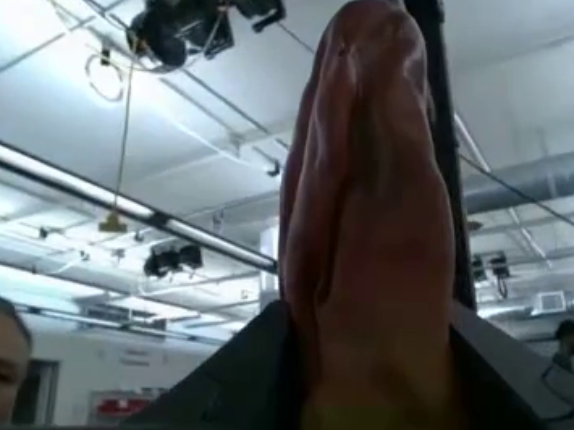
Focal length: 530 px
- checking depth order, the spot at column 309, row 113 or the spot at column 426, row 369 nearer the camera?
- the spot at column 426, row 369
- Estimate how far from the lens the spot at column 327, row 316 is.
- 84 mm
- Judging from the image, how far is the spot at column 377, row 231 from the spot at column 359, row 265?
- 6 mm
